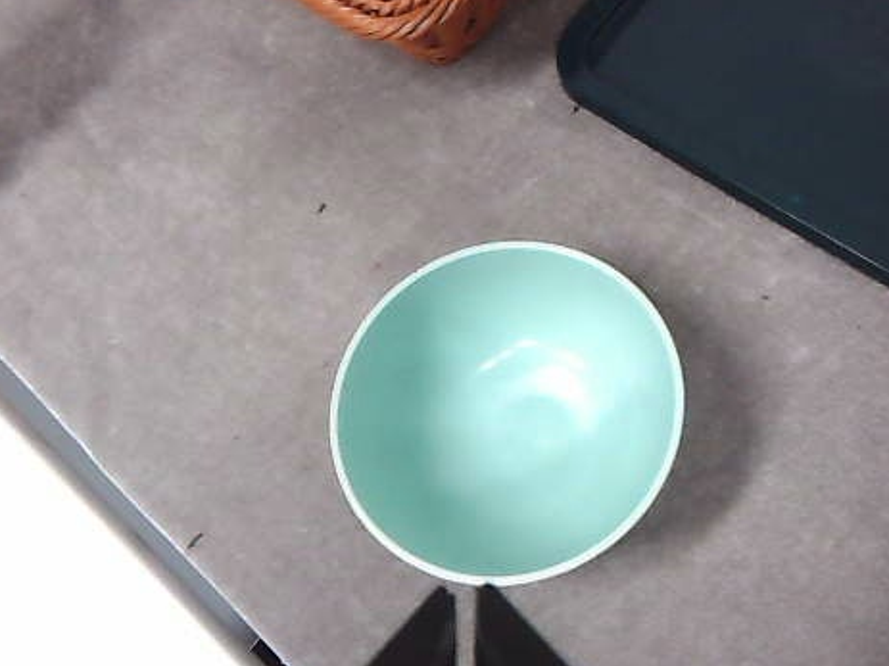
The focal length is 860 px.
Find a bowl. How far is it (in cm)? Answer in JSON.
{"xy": [505, 413], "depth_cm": 34.4}
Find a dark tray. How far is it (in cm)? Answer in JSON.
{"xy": [868, 123], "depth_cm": 33.8}
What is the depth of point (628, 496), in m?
0.30
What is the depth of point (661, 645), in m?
0.30
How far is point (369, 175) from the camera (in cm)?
39.6
